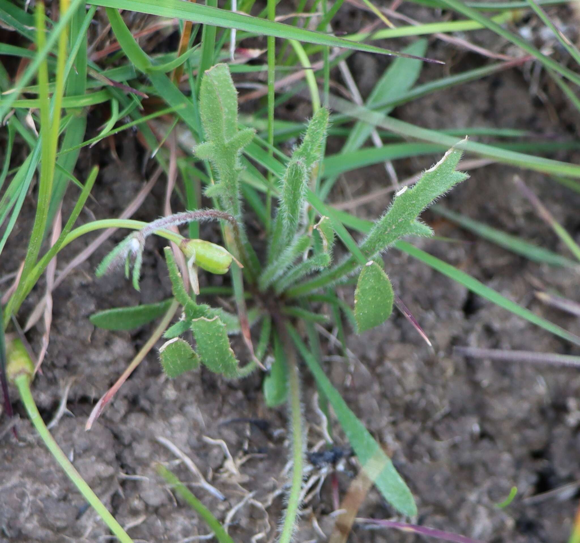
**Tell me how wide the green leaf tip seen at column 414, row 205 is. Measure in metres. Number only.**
0.008

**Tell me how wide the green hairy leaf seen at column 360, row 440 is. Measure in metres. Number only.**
0.004

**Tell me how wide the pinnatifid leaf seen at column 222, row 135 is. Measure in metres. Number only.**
0.009

